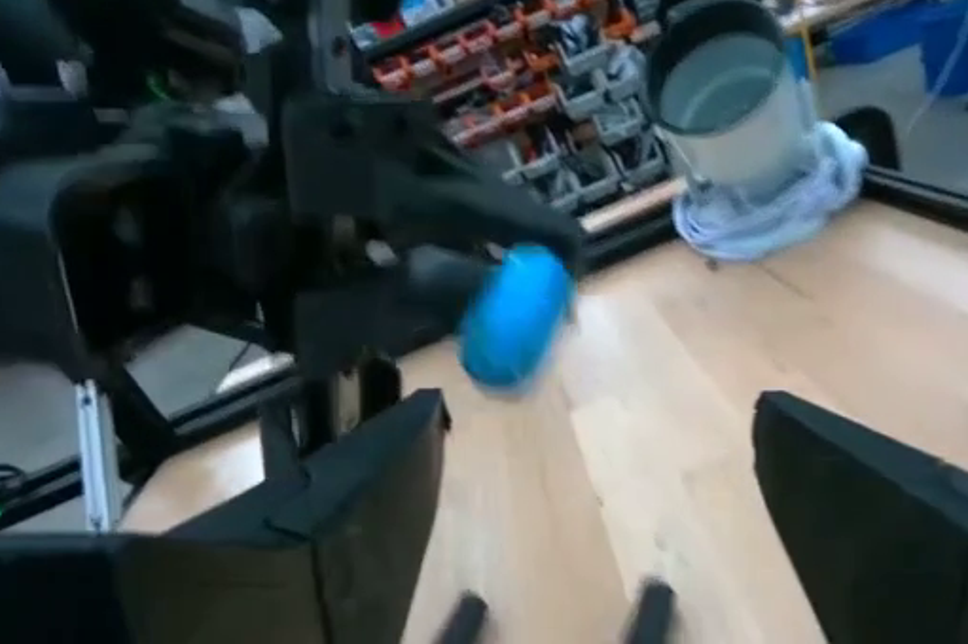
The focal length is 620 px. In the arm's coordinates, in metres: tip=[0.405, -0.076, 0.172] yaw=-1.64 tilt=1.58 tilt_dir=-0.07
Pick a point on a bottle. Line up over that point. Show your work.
Bottle: at (516, 317)
Going straight down, the gripper lands: below the image
Gap right in the image ≈ -0.010 m
Gap up in the image ≈ 0.021 m
Image right, in the arm's axes = (cos(yaw), sin(yaw)) = (cos(-1.64), sin(-1.64)) = (-0.069, -0.998)
Image up, in the arm's axes = (-sin(yaw), cos(yaw)) = (0.998, -0.069)
Move = gap right × image right + gap up × image up = -0.010 × (-0.069, -0.998) + 0.021 × (0.998, -0.069) = (0.022, 0.009) m
Target = tip + move = (0.405, -0.076) + (0.022, 0.009) = (0.427, -0.067) m
Distance to move = √(0.022² + 0.009²) = 0.024 m
Lined up already (within 0.02 m)? 0.024 ≥ 0.02, so no
